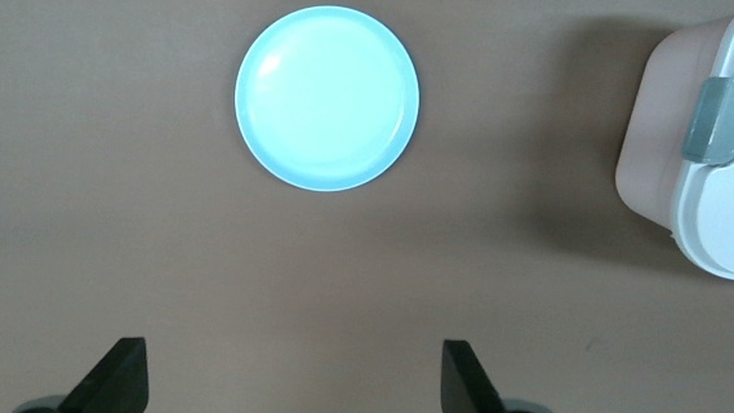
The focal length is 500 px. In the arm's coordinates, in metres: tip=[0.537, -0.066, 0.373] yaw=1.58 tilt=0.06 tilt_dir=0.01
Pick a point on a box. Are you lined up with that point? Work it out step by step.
Box: at (688, 160)
Where the gripper would land: (315, 187)
Error right in the picture ≈ 0.293 m
Error up in the picture ≈ 0.037 m
Picture right, in the arm's axes = (cos(yaw), sin(yaw)) = (cos(1.58), sin(1.58)) = (-0.009, 1.000)
Picture up, in the arm's axes = (-sin(yaw), cos(yaw)) = (-1.000, -0.009)
Move = error right * picture right + error up * picture up = 0.293 * (-0.009, 1.000) + 0.037 * (-1.000, -0.009) = (-0.040, 0.293) m
Goal = tip + move = (0.537, -0.066) + (-0.040, 0.293) = (0.497, 0.227) m
Distance to move = sqrt((-0.040)^2 + 0.293^2) = 0.296 m
Lined up (within 0.02 m)? 0.296 >= 0.02, so no
